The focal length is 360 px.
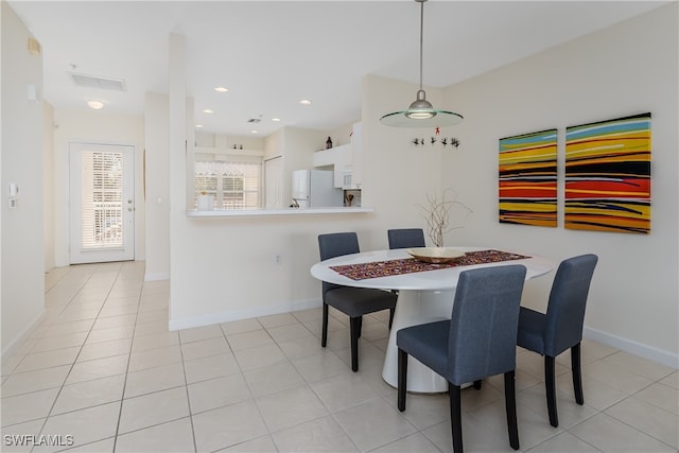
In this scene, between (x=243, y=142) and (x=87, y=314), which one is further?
(x=243, y=142)

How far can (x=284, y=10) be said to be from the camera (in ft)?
8.77

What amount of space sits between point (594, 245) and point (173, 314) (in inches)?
143

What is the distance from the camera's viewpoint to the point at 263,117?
20.0 feet

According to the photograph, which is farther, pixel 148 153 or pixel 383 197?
pixel 148 153

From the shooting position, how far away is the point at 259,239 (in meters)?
3.56

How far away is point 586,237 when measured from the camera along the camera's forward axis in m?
3.03

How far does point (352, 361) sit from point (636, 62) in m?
3.01

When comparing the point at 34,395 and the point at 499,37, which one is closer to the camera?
the point at 34,395

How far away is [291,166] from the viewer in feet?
22.6

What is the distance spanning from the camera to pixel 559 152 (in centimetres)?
319

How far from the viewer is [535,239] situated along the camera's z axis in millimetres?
3443

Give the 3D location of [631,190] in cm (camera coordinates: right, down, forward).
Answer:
(217, -27, 269)

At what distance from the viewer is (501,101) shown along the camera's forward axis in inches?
147

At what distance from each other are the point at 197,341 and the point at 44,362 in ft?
3.29

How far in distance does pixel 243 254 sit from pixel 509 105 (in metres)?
3.03

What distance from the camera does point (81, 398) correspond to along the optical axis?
2.09 meters

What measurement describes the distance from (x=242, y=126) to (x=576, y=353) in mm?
6313

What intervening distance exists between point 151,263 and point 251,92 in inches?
106

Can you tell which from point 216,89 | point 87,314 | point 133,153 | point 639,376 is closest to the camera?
point 639,376

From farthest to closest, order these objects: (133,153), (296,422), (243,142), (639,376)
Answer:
(243,142) → (133,153) → (639,376) → (296,422)

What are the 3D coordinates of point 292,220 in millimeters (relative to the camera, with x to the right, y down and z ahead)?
(-483, -65, 3703)

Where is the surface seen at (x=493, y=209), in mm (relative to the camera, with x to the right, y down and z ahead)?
(1643, -181, 3855)
